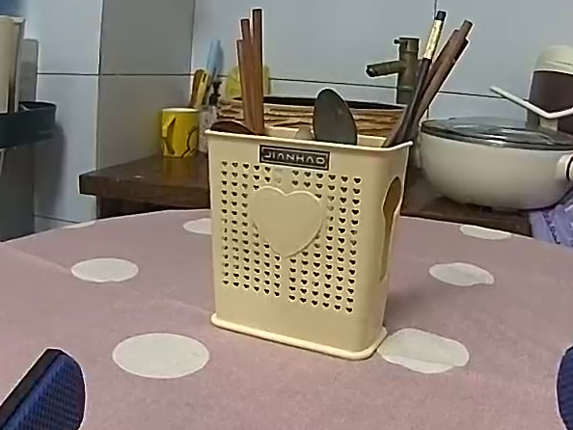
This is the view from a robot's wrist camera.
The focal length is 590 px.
Set the gripper width for the cream perforated utensil holder @ (304, 216): how wide is it? No need to be exact. Around 5 inches.
